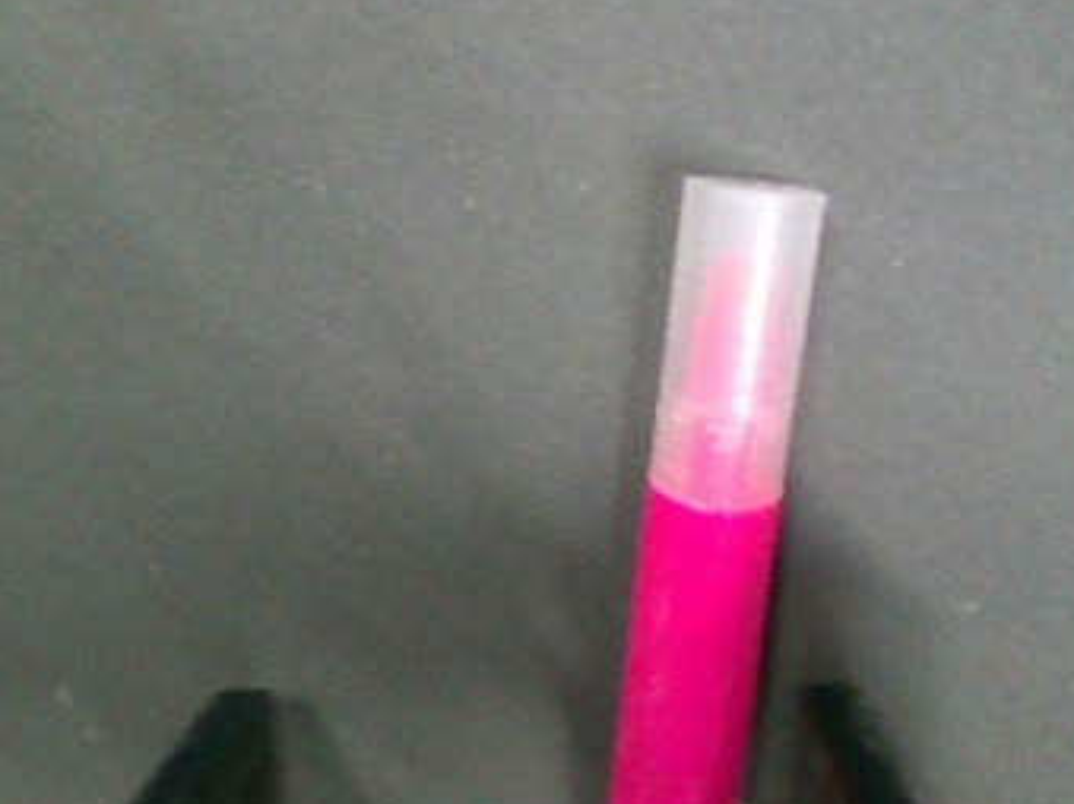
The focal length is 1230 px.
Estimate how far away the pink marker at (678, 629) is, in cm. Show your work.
True size ≈ 1.6 cm
Opposite edges: (630, 623), (768, 641)
Apparent size = √((768 − 630)² + (641 − 623)²) = 139 px
Depth = focal length × true size / apparent size = 1230 × 1.6 / 139 = 14.2 cm
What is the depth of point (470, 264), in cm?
14.6
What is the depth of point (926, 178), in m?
0.138
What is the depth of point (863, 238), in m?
0.140
